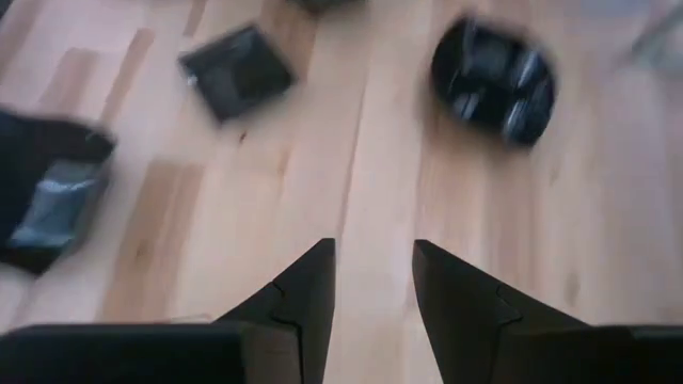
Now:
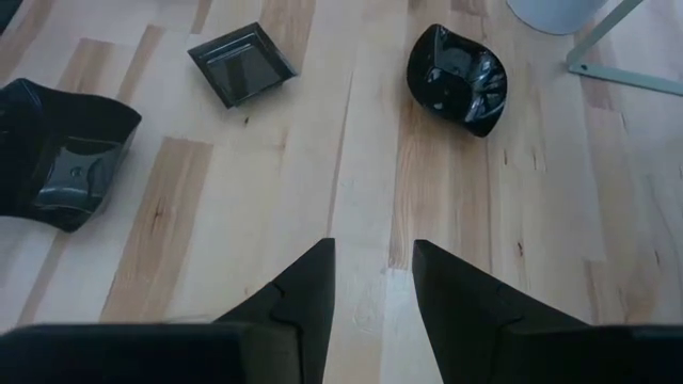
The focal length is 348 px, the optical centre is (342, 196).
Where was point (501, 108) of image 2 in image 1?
[548, 114]
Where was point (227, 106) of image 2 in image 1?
[220, 120]
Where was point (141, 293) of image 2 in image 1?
hidden
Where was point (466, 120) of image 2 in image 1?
[504, 129]
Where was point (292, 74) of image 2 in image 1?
[295, 81]
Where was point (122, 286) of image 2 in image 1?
hidden
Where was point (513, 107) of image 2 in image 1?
[565, 108]
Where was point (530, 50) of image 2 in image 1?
[586, 36]
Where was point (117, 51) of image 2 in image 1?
[105, 60]
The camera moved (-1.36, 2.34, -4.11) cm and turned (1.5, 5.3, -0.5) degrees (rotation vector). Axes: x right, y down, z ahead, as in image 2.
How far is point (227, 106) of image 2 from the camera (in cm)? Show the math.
Match in image 1: (220, 120)
Lens distortion: small
Without the rotation = (220, 120) rotated by (-1.5, -5.3, 0.5) degrees = (184, 126)
Disparity in x = 184 - 227 = -43 px
Pixels from centre = 184 - 342 = -158 px
Depth = (focal length · move right - pixels from centre · move ahead) / disparity = (348 · (-1.36) - (-158) · (-4.11)) / (-43) = (-473.28 - 649.38) / (-43) = -1122.66 / (-43) = 26.1 cm
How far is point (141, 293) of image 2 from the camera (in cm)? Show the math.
Match in image 1: hidden, so can't triangulate
Depth by eye ≈ 21.9 cm
